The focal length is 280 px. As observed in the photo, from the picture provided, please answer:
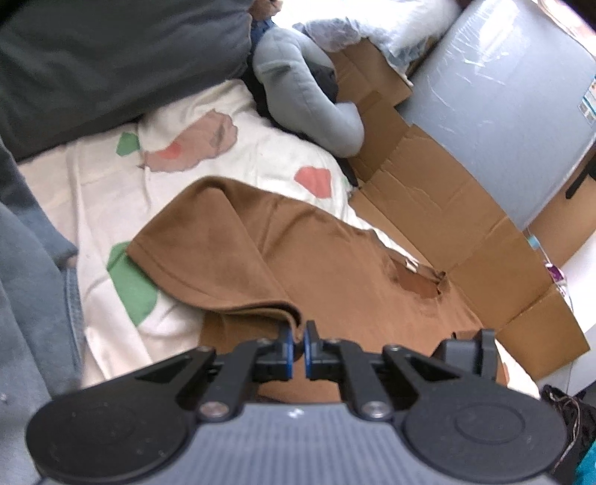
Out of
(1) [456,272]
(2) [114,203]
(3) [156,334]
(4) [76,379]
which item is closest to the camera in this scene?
(4) [76,379]

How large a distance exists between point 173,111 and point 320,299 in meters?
0.320

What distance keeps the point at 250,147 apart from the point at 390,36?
0.406 m

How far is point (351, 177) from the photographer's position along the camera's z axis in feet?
1.771

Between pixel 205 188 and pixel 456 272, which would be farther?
pixel 456 272

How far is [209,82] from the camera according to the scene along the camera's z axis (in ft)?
1.096

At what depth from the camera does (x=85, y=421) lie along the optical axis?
1.69 inches

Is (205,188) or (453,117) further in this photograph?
(453,117)

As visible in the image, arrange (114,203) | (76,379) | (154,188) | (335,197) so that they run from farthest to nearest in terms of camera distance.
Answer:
(335,197) > (154,188) > (114,203) > (76,379)

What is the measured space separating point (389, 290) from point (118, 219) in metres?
0.346

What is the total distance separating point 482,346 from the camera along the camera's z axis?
0.100 metres

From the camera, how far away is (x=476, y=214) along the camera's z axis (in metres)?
0.508

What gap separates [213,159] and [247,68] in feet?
0.729

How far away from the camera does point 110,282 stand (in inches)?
6.74

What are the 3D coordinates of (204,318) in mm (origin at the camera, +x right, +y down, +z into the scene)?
(-72, 45, 213)

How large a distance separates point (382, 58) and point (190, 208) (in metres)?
0.540

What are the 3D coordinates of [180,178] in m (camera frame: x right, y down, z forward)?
(-0.133, -0.098, 0.292)

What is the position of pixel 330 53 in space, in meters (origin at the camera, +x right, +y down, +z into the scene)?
(0.084, -0.485, 0.501)

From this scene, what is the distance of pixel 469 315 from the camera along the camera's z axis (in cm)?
47.9

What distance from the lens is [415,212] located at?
59.0cm

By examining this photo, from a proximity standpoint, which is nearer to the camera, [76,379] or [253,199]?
[76,379]

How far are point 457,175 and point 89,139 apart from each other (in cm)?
67.2

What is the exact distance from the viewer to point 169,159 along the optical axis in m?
0.307
